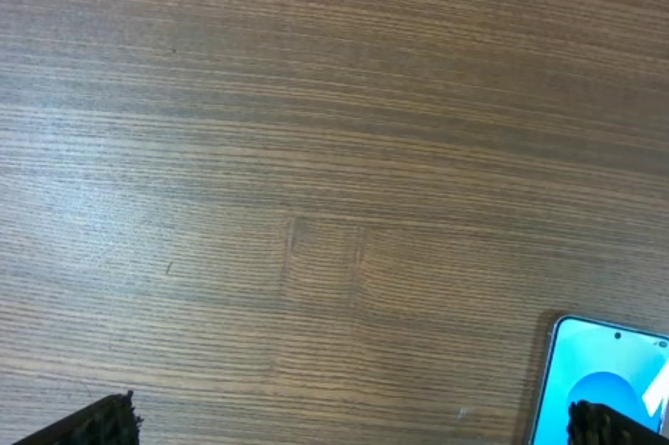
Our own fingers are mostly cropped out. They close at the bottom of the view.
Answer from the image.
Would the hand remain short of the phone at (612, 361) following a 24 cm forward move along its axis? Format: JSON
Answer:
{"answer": false}
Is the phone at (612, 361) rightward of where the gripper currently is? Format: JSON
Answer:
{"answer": true}
